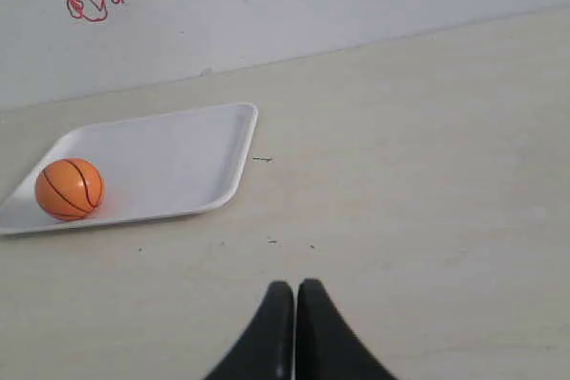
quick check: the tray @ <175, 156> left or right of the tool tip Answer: Left
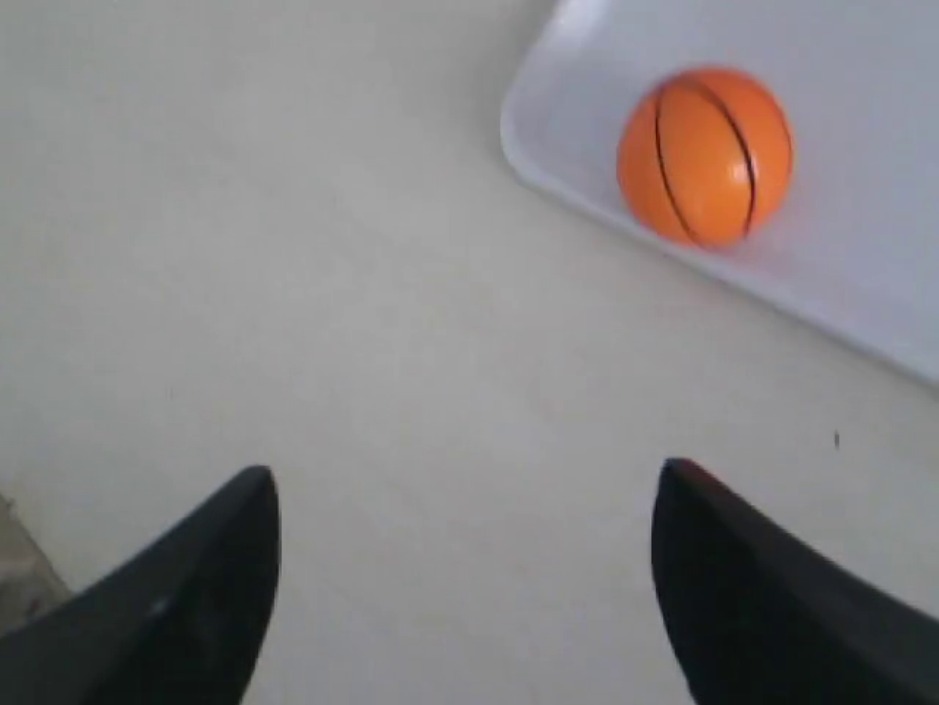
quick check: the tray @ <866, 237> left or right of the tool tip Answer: Right
